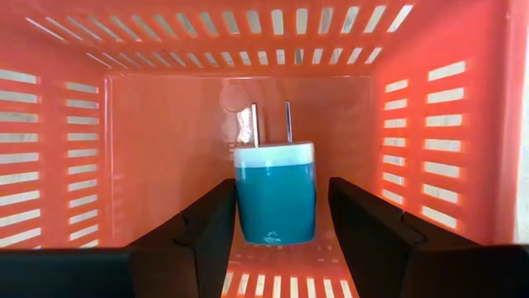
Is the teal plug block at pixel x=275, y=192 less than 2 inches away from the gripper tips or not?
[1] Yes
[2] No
1
